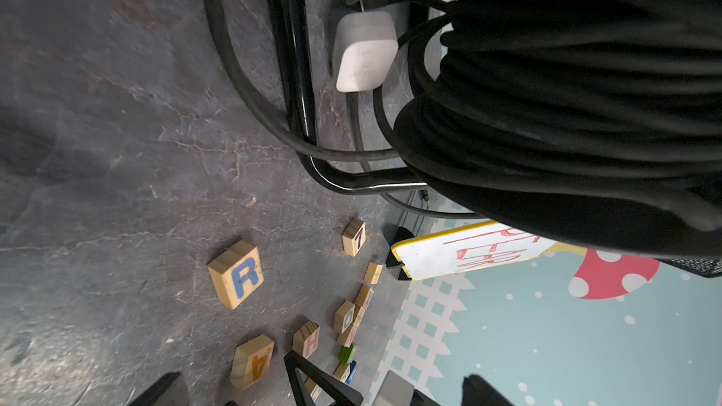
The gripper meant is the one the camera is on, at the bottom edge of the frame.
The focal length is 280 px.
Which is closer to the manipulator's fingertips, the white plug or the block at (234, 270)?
I'd say the block.

